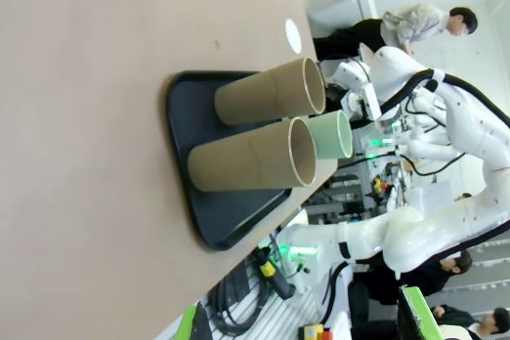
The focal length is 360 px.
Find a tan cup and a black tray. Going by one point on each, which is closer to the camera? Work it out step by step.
Tan cup: pixel (288, 90), depth ≈ 48.2 cm
Black tray: pixel (223, 215), depth ≈ 53.3 cm
Comparison: 48.2 < 53.3
Answer: tan cup
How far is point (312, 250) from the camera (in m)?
0.98
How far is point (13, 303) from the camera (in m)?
0.23
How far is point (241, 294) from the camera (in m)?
0.78
